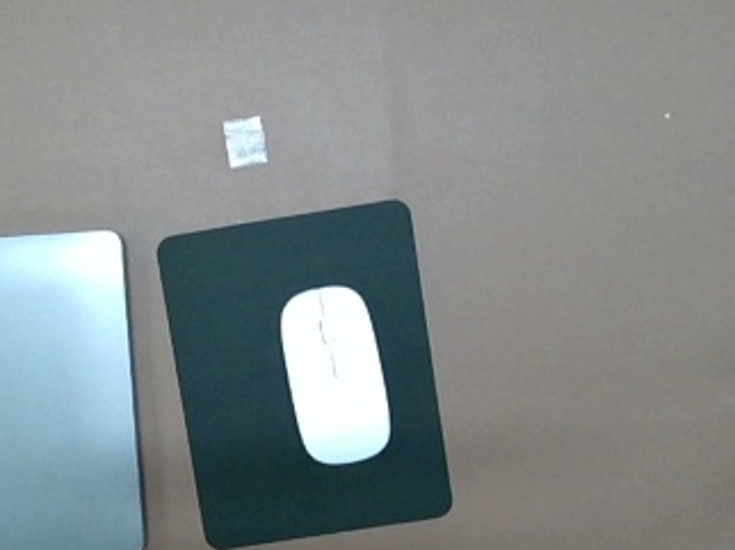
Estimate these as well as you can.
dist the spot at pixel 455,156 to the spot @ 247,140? 131 millimetres
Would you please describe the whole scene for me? A white computer mouse rests on a dark mouse pad with rounded corners, on a plain brownish surface. Part of a flat silvery object with a rounded corner shows at the left edge. A small, shiny, silvery square scrap lies above the pad.
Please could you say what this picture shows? It shows a white mouse on a dark pad, with a silvery flat object to the left and a small shiny scrap nearby on a brownish surface.
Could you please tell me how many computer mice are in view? There is one.
